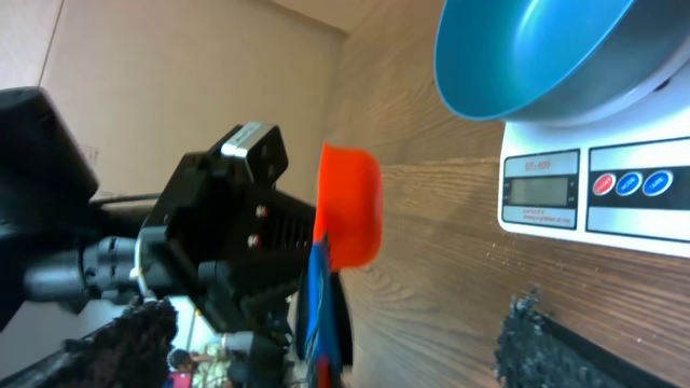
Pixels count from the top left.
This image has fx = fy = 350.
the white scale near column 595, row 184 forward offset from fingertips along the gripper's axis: 0.137 m
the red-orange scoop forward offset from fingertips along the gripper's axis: 0.060 m
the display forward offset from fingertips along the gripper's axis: 0.174 m
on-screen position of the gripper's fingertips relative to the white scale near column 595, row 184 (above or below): below
